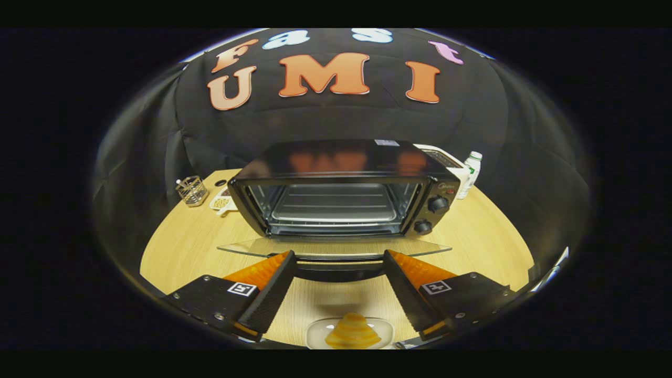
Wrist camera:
depth at the spot at (252, 97): 63.2 centimeters
the toaster oven at (341, 189) z-depth: 43.1 centimeters
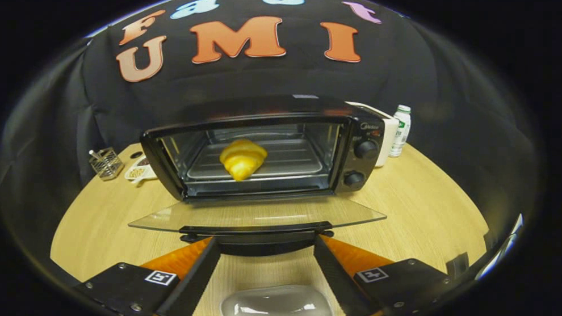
depth at the black toaster oven at (261, 150): 33.3 centimeters
the spot at (263, 281) z-depth: 20.2 centimeters
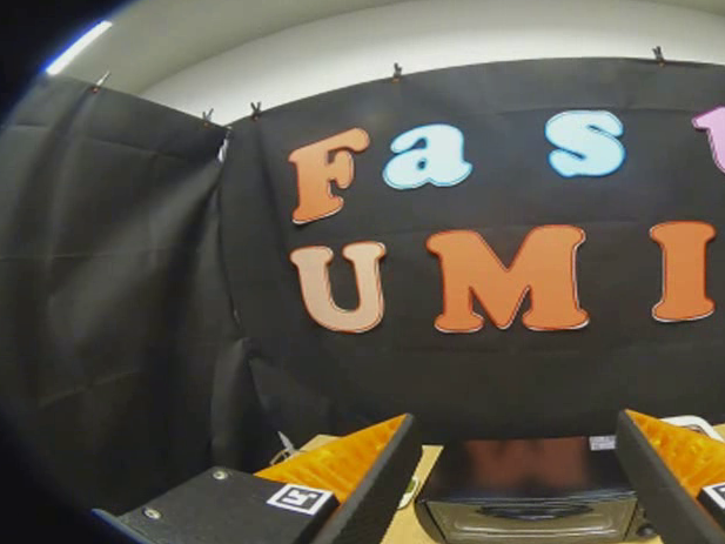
depth at the black toaster oven at (528, 501): 45.3 centimeters
the spot at (434, 340) z-depth: 99.3 centimeters
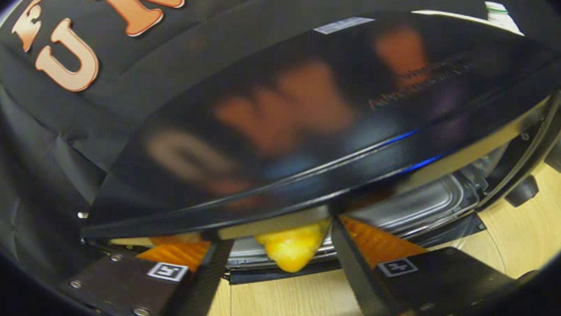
depth at the spot at (168, 31): 49.3 centimeters
the spot at (267, 25) z-depth: 53.2 centimeters
